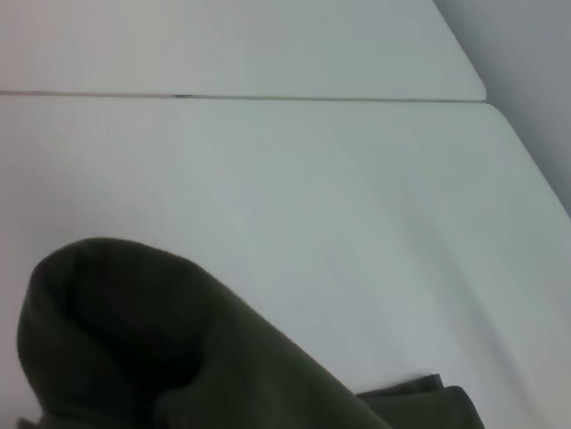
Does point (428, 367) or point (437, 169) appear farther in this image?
point (437, 169)

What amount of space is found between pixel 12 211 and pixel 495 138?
563 mm

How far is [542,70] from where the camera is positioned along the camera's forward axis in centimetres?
87.8

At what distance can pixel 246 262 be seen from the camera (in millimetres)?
511

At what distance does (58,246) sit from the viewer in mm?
430

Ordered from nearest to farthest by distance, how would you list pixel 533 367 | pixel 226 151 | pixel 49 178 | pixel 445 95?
1. pixel 49 178
2. pixel 226 151
3. pixel 533 367
4. pixel 445 95

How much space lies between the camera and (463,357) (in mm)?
602

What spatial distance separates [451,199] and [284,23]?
0.22 metres

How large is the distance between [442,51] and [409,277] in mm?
361

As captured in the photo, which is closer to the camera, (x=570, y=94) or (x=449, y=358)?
(x=449, y=358)

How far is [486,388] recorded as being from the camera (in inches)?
23.57

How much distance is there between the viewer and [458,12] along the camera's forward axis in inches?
36.75

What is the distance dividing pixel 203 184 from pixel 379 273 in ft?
0.51

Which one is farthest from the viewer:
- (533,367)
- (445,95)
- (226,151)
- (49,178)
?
(445,95)

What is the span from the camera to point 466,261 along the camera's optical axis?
678 mm

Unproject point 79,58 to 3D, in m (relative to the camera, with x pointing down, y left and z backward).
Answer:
(-0.099, 0.130, -0.515)

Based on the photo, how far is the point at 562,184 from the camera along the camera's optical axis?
0.88 metres

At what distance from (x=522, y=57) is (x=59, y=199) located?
615 millimetres

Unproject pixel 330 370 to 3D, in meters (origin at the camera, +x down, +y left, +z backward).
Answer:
(0.098, -0.029, -0.506)

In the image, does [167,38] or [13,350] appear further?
[167,38]

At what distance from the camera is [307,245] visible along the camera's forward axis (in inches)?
21.95

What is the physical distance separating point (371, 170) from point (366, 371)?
19.4cm

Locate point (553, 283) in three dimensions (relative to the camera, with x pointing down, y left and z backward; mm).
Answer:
(65, -253, -753)
